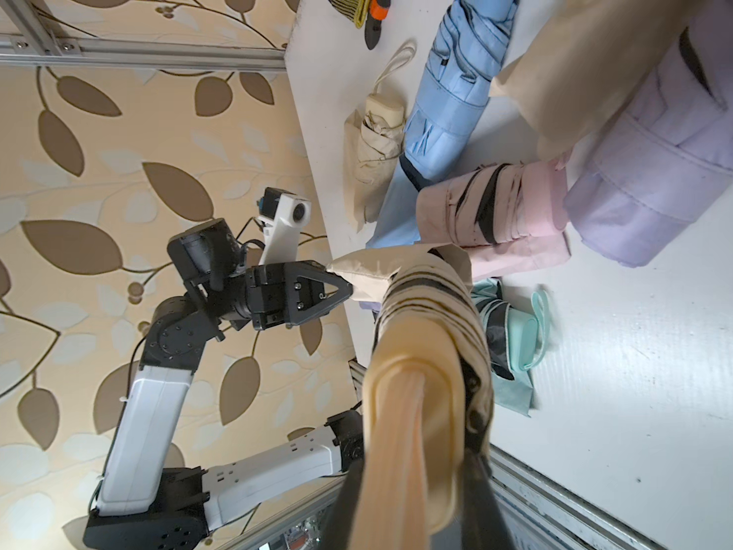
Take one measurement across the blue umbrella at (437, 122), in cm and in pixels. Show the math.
Actual span ~ 6.2 cm
Edges: (410, 112), (469, 134)
Apparent span = sqrt((469 - 410)**2 + (134 - 112)**2) = 63 px
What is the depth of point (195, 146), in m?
0.742
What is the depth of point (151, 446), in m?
0.398
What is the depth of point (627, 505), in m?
0.287
